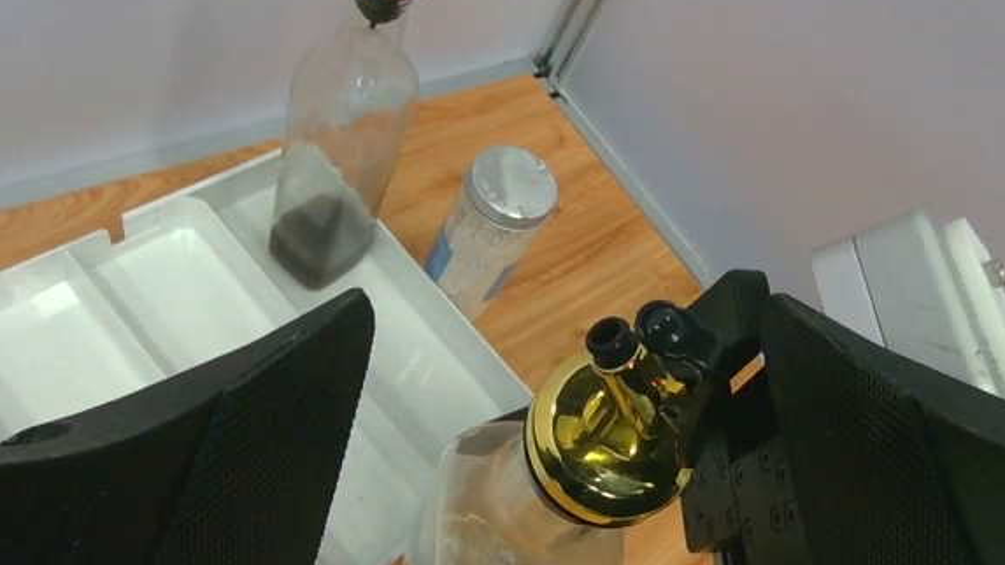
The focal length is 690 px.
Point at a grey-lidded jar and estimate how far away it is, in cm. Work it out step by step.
Pixel: (507, 202)
Endpoints: (455, 205), (524, 251)
Span in pixels = √((524 - 455)² + (251 - 205)²) = 83 px
Actual span ≈ 5.2 cm
Distance from the camera = focal length · actual span / span in pixels = 690 · 5.2 / 83 = 43.2 cm
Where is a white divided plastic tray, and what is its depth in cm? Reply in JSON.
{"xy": [100, 320], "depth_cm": 41.4}
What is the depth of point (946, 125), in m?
0.514
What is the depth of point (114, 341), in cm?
41.2
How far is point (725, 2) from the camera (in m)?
0.608
